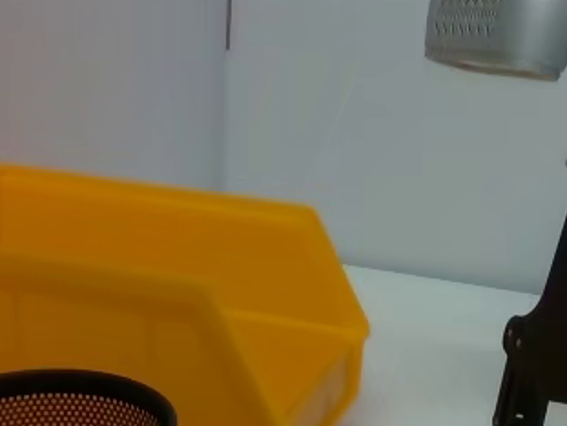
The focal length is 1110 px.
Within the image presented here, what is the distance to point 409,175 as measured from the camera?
86.1 centimetres

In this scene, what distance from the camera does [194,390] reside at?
1.489 ft

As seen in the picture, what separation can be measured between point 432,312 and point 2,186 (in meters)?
0.32

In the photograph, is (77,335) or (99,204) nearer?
(77,335)

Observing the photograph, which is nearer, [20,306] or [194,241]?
[20,306]

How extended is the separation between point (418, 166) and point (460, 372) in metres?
0.23

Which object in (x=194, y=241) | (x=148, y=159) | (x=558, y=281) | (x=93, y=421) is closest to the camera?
(x=93, y=421)

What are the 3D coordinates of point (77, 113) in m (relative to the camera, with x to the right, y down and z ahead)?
(-0.125, -0.060, 0.694)

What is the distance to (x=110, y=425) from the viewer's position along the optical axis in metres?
0.39

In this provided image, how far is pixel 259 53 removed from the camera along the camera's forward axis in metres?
0.88

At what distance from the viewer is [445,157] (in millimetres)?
848

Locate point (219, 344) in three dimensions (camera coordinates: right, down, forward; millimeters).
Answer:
(-26, 53, 443)

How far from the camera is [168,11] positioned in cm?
79.0

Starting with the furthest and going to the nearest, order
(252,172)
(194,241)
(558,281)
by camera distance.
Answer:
1. (252,172)
2. (194,241)
3. (558,281)

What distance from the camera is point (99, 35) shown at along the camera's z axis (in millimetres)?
705

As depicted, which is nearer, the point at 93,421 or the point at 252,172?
the point at 93,421

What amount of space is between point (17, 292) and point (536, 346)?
0.22 metres

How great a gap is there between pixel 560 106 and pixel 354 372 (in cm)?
34.3

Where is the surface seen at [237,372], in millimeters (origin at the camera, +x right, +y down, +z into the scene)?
(-18, 64, 444)

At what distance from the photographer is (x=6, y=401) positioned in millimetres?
382

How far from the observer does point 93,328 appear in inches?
18.21

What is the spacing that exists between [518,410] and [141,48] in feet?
1.31

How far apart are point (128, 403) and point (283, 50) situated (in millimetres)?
532
